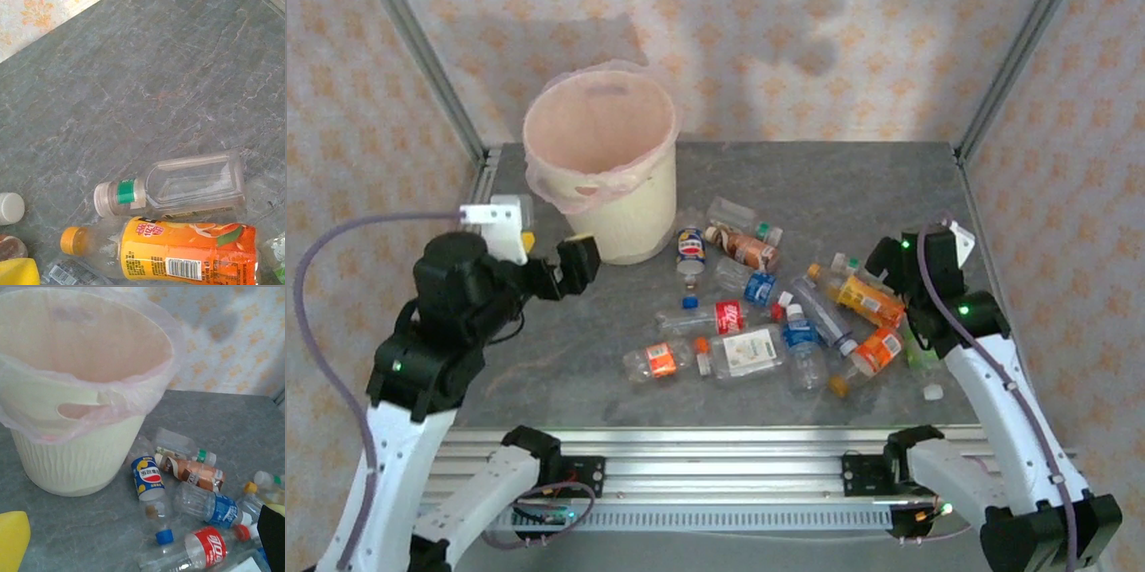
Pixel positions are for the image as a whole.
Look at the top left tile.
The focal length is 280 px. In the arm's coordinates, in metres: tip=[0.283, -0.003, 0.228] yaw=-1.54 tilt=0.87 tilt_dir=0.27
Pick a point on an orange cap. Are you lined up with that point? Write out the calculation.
Orange cap: at (70, 240)
Spot straight below the gripper: (225, 276)
Offset right in the picture ≈ -0.161 m
Offset up in the picture ≈ 0.036 m
Picture right, in the arm's axes = (cos(yaw), sin(yaw)) = (cos(-1.54), sin(-1.54)) = (0.031, -1.000)
Picture up, in the arm's axes = (-sin(yaw), cos(yaw)) = (1.000, 0.031)
Move = offset right × picture right + offset up × picture up = -0.161 × (0.031, -1.000) + 0.036 × (1.000, 0.031) = (0.031, 0.162) m
New position = tip + move = (0.283, -0.003) + (0.031, 0.162) = (0.314, 0.159) m
Distance to move = √(0.031² + 0.162²) = 0.165 m
Lined up (within 0.02 m)? 0.165 ≥ 0.02, so no
